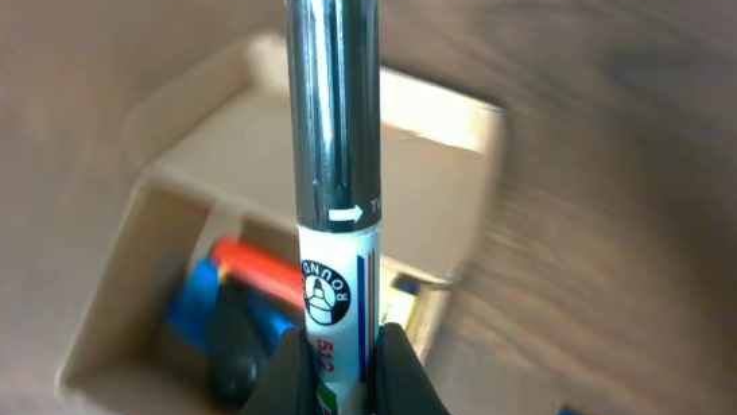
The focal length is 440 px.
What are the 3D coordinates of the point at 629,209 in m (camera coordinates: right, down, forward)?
(0.201, 0.001, 0.342)

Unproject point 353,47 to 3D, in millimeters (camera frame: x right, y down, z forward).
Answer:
(-2, -22, 60)

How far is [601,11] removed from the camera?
14.35 inches

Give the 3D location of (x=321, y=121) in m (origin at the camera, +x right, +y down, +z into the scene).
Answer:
(-0.007, -0.012, 0.063)

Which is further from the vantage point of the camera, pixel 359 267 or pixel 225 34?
pixel 225 34

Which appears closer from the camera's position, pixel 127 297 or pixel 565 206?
pixel 127 297

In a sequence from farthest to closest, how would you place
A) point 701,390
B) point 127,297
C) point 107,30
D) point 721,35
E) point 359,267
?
point 107,30 > point 721,35 > point 701,390 > point 127,297 > point 359,267

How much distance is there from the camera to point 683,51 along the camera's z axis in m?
0.357

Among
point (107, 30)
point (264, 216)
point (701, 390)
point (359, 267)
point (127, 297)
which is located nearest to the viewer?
point (359, 267)

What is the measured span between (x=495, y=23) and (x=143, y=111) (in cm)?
31.2

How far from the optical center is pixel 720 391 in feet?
1.057

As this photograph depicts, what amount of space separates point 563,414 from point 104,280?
325 millimetres

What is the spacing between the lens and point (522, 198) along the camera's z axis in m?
0.347

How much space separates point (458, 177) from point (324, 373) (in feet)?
0.871

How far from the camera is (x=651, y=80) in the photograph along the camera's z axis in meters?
0.355

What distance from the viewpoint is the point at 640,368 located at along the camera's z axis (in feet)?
1.071

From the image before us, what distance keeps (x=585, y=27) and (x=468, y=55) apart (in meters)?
0.099

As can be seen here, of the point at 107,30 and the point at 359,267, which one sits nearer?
the point at 359,267

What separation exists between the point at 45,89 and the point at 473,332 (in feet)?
1.397

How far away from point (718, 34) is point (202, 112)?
0.429m

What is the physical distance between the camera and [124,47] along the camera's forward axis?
1.252ft

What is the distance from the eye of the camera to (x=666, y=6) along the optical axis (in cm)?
36.2

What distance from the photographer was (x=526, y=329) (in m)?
0.334
